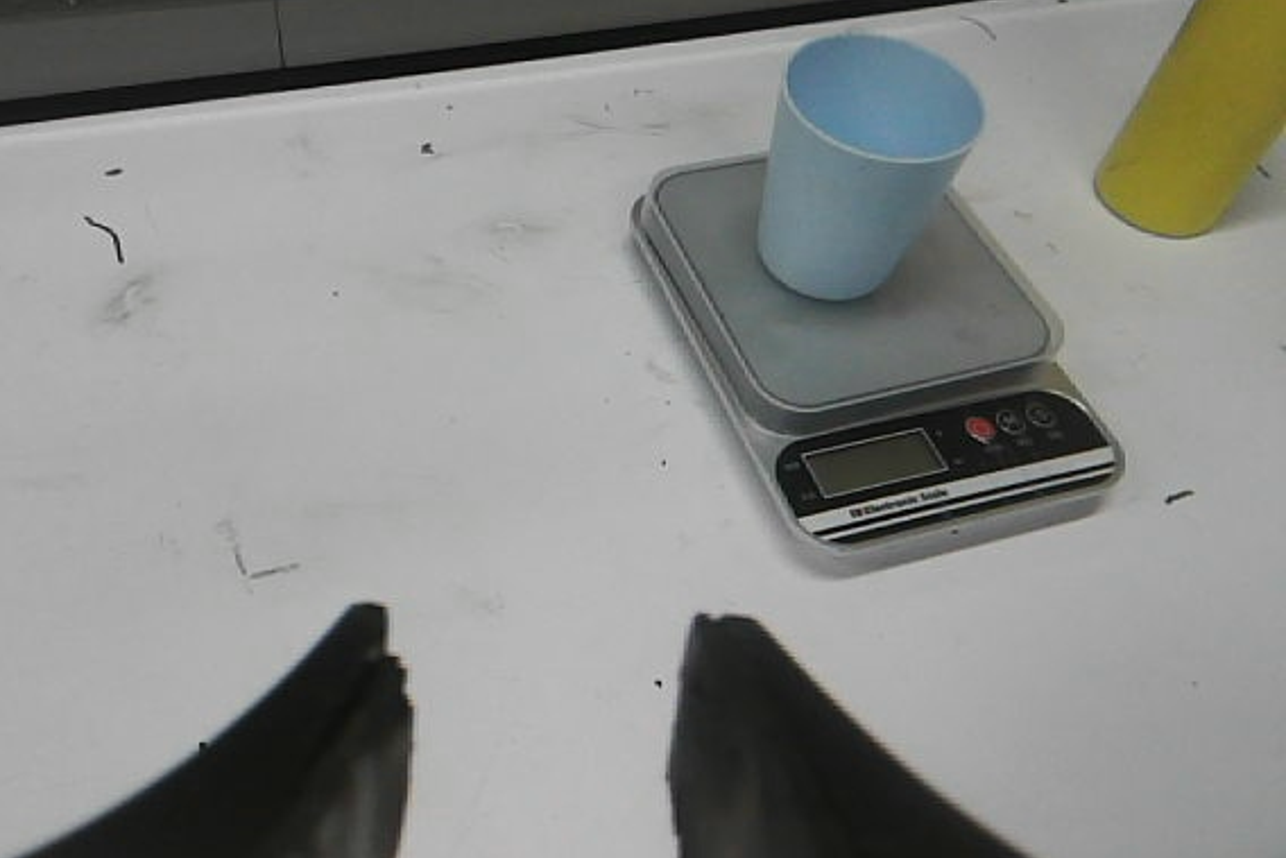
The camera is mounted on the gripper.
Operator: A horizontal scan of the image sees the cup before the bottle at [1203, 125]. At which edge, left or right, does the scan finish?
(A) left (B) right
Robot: (B) right
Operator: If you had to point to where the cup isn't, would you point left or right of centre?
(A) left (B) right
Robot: (A) left
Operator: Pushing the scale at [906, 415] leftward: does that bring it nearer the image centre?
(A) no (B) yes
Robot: (B) yes
